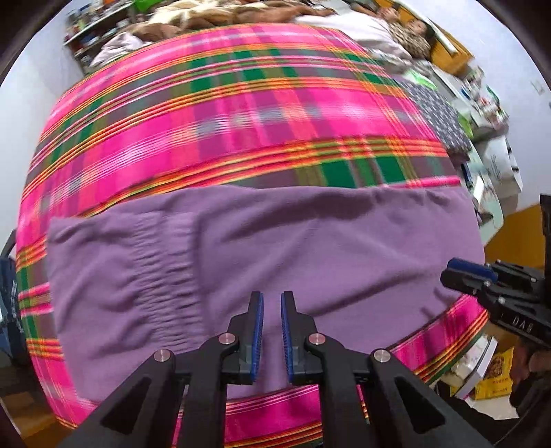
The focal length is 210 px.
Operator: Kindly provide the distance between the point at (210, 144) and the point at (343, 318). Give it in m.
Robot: 0.216 m
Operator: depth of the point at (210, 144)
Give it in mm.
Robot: 202 mm
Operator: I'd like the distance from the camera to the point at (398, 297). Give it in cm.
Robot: 17.8 cm
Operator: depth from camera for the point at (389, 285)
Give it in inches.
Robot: 7.0 in
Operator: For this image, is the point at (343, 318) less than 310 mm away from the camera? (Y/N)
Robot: Y
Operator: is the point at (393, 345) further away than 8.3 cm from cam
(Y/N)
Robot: Y
